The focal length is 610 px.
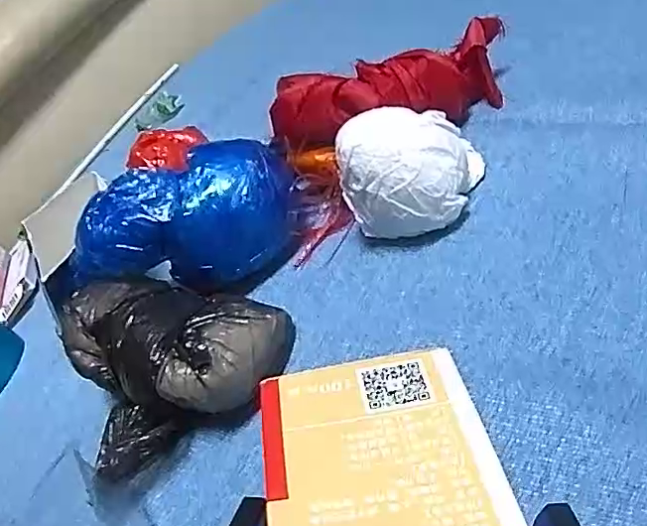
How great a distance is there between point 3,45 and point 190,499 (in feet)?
2.188

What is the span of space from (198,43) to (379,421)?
2.591 feet

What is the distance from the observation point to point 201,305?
9.41 inches

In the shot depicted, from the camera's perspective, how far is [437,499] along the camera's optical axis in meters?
0.105

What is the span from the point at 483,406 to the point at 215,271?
0.460 feet

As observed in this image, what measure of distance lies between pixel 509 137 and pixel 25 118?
0.661 metres

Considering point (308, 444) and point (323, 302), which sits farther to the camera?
point (323, 302)

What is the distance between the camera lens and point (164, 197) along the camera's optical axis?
0.855ft

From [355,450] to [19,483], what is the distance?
0.276 m

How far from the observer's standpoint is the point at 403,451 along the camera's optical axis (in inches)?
4.64

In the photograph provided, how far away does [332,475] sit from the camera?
0.374 ft

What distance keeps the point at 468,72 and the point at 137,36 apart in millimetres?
626

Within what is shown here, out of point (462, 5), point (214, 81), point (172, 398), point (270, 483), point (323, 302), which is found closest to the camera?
point (270, 483)

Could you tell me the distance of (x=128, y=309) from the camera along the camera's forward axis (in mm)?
245

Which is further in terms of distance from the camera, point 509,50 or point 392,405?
point 509,50

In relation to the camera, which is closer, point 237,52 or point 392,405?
point 392,405

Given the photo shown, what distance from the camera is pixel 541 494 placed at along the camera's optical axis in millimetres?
144

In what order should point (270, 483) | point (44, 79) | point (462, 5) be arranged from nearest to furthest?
point (270, 483) < point (462, 5) < point (44, 79)

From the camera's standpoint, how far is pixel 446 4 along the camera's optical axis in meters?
0.424

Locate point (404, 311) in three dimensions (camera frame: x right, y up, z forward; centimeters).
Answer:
(3.0, -1.8, 22.2)

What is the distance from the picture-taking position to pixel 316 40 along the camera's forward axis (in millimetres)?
521

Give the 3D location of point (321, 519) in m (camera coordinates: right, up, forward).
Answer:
(-0.001, -0.047, 0.105)

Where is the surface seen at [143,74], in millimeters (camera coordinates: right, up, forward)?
(-247, 259, 780)
